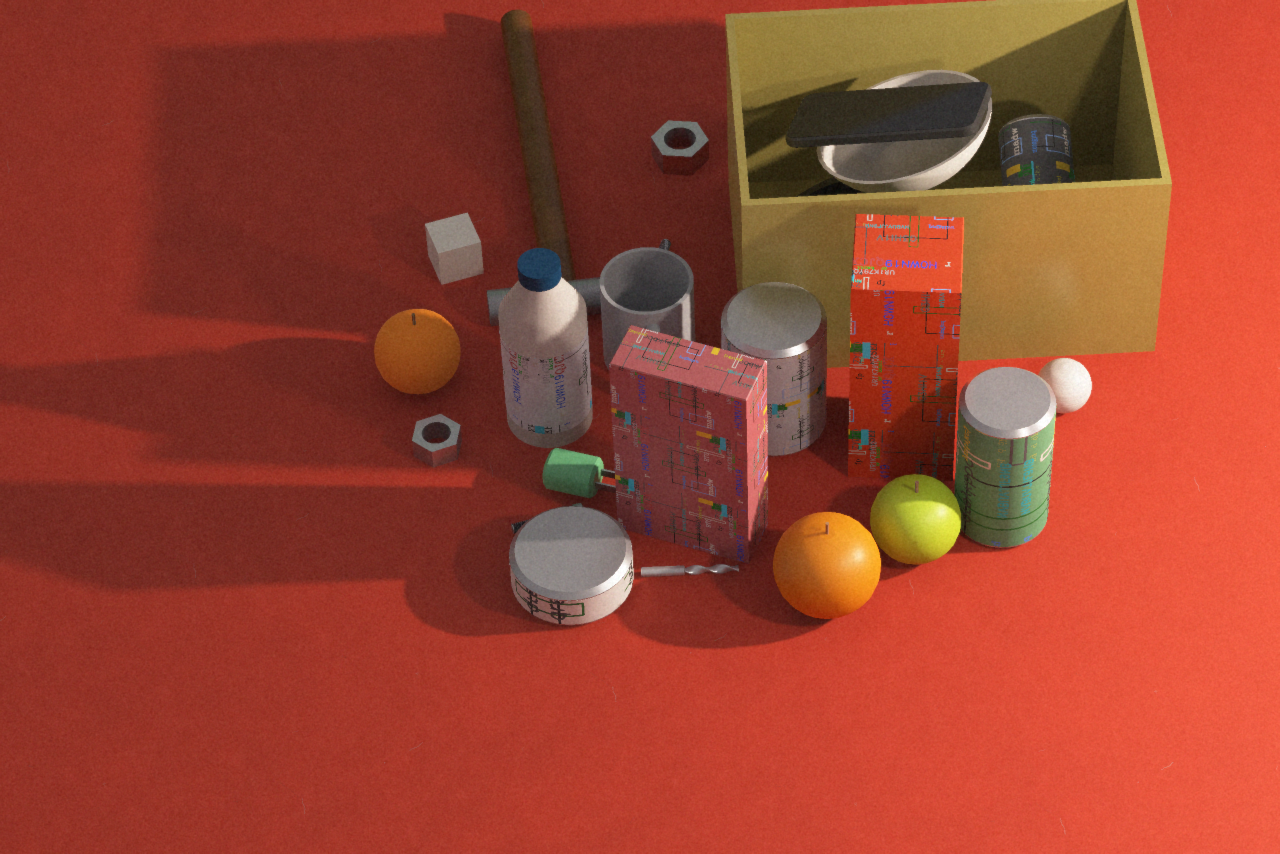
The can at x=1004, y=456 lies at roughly 2.54 meters from the camera.
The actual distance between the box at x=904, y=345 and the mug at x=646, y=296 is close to 0.26 meters.
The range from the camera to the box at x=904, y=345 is 2.56 meters.
